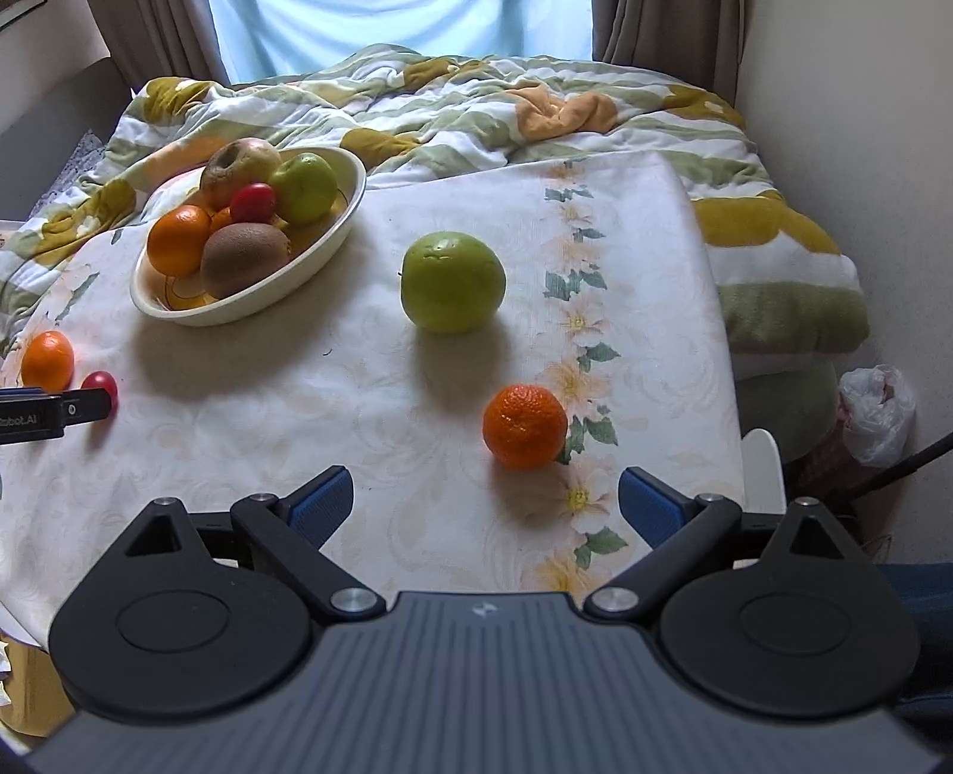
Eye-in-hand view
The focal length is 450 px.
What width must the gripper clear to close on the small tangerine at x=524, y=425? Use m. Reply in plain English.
The true width of the small tangerine at x=524, y=425 is 0.036m.
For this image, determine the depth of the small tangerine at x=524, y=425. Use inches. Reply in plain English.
The depth of the small tangerine at x=524, y=425 is 7.0in.
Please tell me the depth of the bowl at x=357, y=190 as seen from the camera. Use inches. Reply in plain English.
The range from the camera to the bowl at x=357, y=190 is 10.8in.
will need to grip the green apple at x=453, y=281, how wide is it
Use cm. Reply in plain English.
The green apple at x=453, y=281 measures 5.3cm across.
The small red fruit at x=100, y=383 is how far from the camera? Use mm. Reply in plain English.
The distance between the lens and the small red fruit at x=100, y=383 is 216mm.
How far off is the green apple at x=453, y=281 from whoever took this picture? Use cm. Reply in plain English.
Looking through the camera, the green apple at x=453, y=281 is about 21.0cm away.
